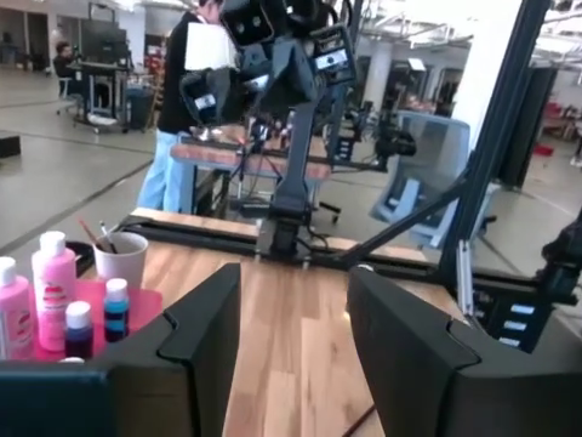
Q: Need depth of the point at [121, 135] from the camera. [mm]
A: About 5523 mm.
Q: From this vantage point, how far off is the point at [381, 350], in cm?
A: About 8.6 cm.
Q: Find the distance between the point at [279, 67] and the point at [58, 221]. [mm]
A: About 3030 mm.
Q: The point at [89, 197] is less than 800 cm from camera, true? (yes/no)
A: Yes.
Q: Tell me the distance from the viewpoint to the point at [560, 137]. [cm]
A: About 534.6 cm.
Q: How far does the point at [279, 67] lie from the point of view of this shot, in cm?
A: About 35.8 cm.
